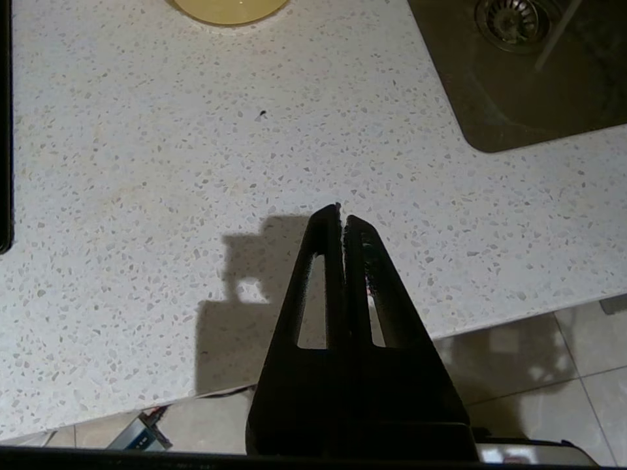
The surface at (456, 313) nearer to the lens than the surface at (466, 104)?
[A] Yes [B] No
[A]
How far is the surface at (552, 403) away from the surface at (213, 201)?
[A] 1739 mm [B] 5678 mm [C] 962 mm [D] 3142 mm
[C]
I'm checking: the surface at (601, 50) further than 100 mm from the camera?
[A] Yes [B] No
[A]
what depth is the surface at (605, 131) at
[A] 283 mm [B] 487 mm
[A]
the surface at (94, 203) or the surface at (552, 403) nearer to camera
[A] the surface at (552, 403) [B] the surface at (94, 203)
[B]
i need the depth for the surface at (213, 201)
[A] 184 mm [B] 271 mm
[B]
